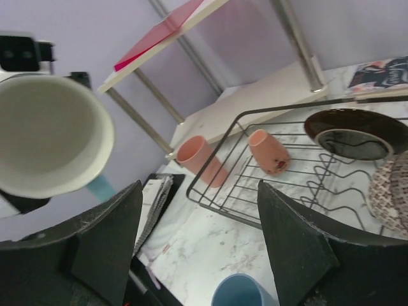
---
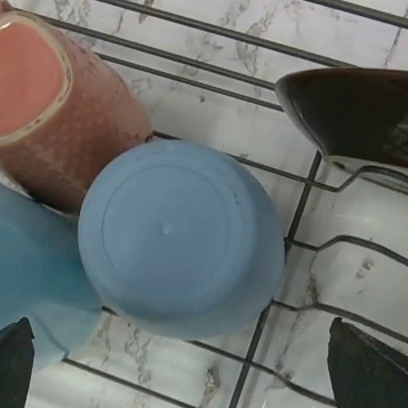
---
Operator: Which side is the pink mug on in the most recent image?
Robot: left
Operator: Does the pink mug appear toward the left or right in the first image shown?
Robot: right
